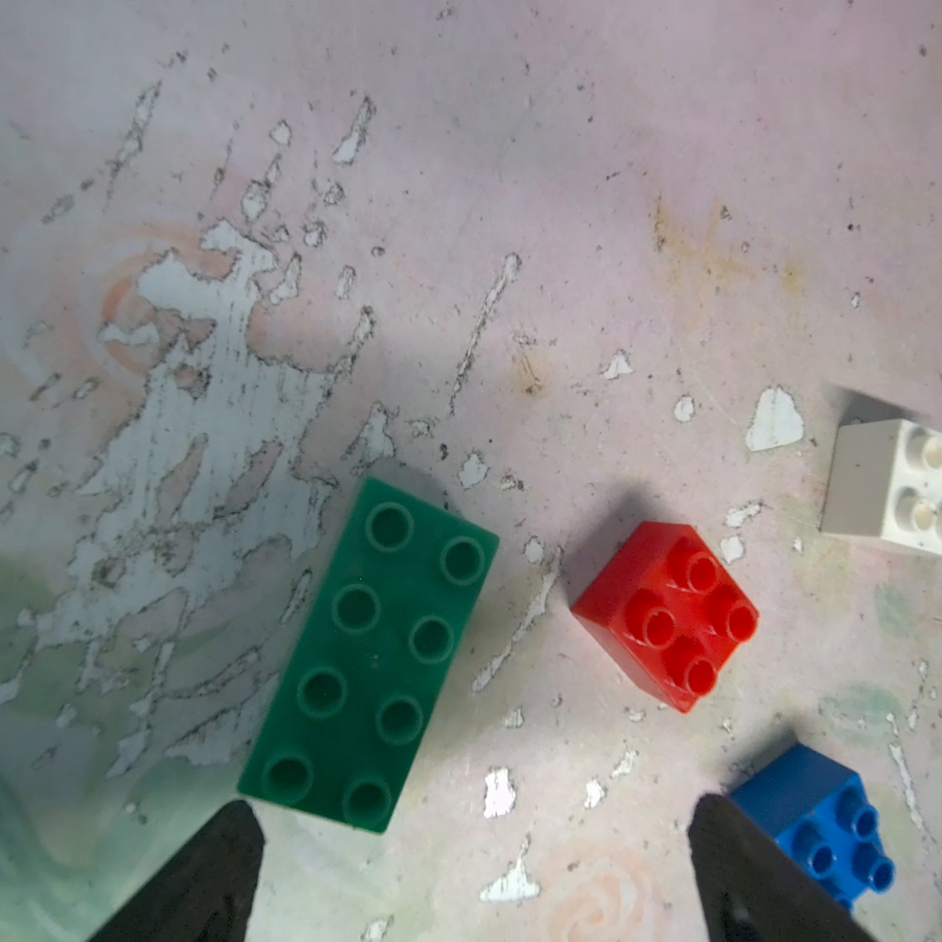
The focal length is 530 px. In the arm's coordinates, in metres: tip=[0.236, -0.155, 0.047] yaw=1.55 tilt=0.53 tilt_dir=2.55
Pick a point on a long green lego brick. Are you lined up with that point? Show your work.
Long green lego brick: pixel (352, 711)
Spot straight below the gripper: (430, 720)
Gap right in the picture ≈ -0.020 m
Gap up in the picture ≈ 0.012 m
Picture right, in the arm's axes = (cos(yaw), sin(yaw)) = (cos(1.55), sin(1.55)) = (0.021, 1.000)
Picture up, in the arm's axes = (-sin(yaw), cos(yaw)) = (-1.000, 0.021)
Move = gap right × picture right + gap up × picture up = -0.020 × (0.021, 1.000) + 0.012 × (-1.000, 0.021) = (-0.012, -0.020) m
New position = tip + move = (0.236, -0.155) + (-0.012, -0.020) = (0.224, -0.175) m
Length of the move = √((-0.012)² + (-0.020)²) = 0.023 m
Lined up (within 0.02 m)? 0.023 ≥ 0.02, so no
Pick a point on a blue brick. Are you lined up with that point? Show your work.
Blue brick: pixel (801, 799)
Spot straight below the gripper: (430, 720)
Gap right in the picture ≈ 0.100 m
Gap up in the picture ≈ -0.026 m
Picture right, in the arm's axes = (cos(yaw), sin(yaw)) = (cos(1.55), sin(1.55)) = (0.021, 1.000)
Picture up, in the arm's axes = (-sin(yaw), cos(yaw)) = (-1.000, 0.021)
Move = gap right × picture right + gap up × picture up = 0.100 × (0.021, 1.000) + (-0.026) × (-1.000, 0.021) = (0.028, 0.099) m
New position = tip + move = (0.236, -0.155) + (0.028, 0.099) = (0.264, -0.056) m
Length of the move = √(0.028² + 0.099²) = 0.103 m
Lined up (within 0.02 m)? 0.103 ≥ 0.02, so no
